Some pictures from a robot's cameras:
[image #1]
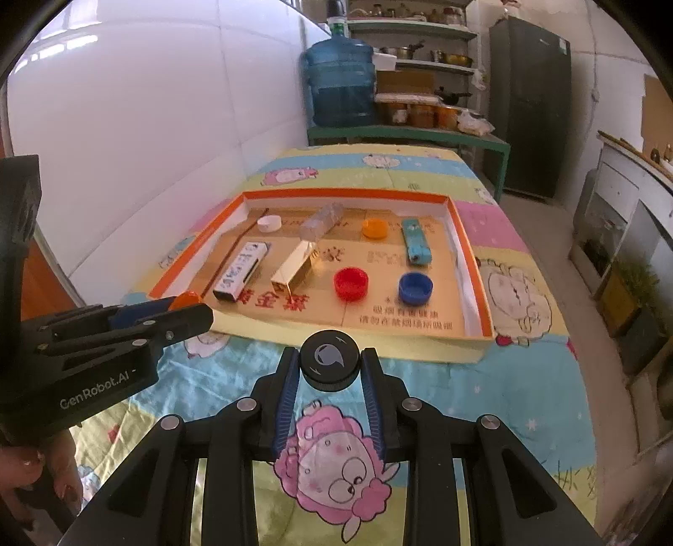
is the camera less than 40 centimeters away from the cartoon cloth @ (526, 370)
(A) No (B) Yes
(B)
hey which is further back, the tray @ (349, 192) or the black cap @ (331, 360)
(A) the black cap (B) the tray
(B)
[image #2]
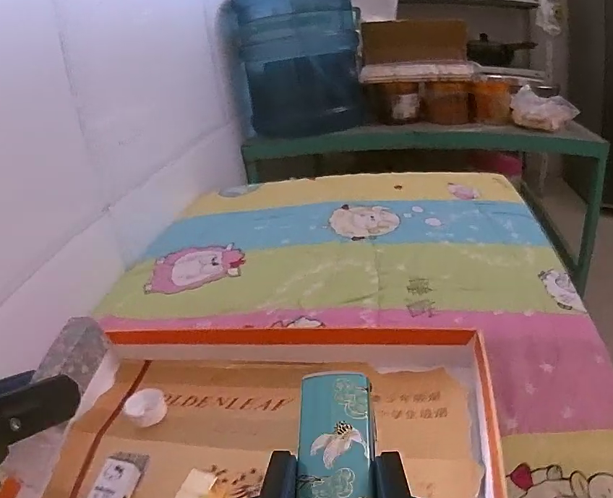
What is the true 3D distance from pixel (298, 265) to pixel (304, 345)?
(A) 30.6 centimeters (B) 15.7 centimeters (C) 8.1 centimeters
(B)
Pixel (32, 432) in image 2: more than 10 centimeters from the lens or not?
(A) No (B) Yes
(B)
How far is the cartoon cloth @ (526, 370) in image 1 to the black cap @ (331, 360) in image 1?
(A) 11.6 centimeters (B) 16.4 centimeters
(B)
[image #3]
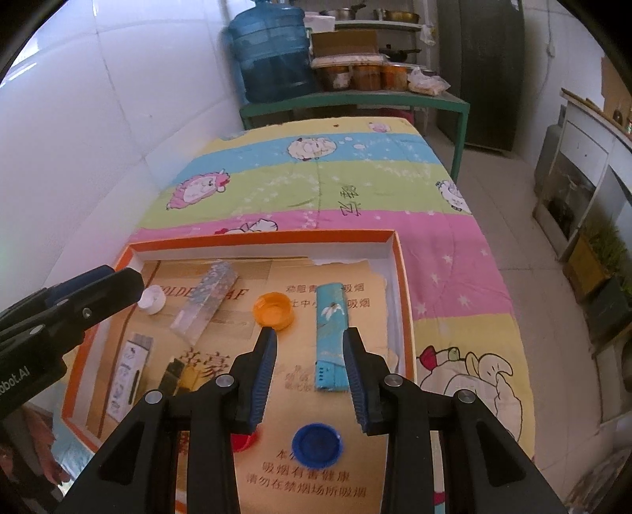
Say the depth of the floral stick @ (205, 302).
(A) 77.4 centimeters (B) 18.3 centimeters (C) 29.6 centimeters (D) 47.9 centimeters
(B)
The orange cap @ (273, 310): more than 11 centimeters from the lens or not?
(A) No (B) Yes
(B)
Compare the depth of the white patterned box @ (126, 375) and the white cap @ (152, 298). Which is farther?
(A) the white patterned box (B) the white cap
(B)
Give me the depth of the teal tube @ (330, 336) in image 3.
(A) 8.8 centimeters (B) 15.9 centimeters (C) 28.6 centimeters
(B)
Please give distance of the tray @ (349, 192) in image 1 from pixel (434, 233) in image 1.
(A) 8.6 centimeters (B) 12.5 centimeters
(B)
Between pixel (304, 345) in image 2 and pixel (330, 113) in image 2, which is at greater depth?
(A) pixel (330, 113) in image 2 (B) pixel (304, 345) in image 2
(A)
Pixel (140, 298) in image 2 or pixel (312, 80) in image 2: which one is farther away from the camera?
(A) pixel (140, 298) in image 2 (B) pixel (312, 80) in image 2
(B)
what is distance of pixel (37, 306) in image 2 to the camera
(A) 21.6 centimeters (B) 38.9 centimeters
(B)
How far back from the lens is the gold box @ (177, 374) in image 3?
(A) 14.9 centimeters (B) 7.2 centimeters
(A)
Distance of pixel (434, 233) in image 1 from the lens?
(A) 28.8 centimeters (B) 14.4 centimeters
(A)
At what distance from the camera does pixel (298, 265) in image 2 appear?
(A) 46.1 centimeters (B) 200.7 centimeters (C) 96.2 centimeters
(A)
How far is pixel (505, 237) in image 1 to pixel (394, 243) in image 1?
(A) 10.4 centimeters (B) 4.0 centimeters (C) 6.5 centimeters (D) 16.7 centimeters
(D)
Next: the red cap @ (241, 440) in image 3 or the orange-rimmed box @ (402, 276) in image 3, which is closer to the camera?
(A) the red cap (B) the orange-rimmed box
(A)
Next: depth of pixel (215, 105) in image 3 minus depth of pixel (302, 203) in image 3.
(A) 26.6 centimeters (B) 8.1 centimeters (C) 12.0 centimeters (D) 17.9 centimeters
(A)
